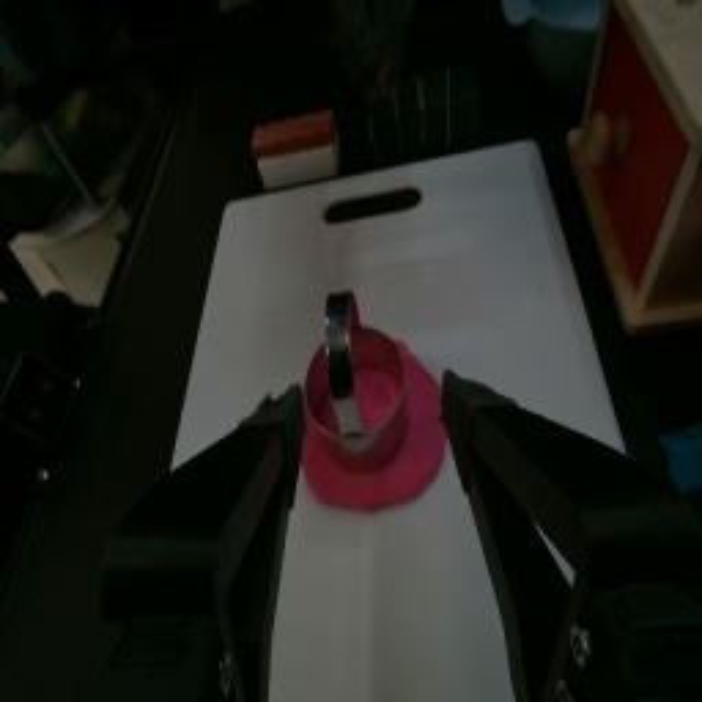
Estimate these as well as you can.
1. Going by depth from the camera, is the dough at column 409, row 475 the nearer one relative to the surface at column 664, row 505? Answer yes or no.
No
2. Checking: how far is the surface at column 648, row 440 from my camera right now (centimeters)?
About 23.4cm
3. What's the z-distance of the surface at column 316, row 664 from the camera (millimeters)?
About 223mm
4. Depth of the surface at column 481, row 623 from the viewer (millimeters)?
About 214mm
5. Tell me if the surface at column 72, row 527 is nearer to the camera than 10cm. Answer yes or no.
No
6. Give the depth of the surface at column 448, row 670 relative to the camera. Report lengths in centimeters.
About 20.8cm
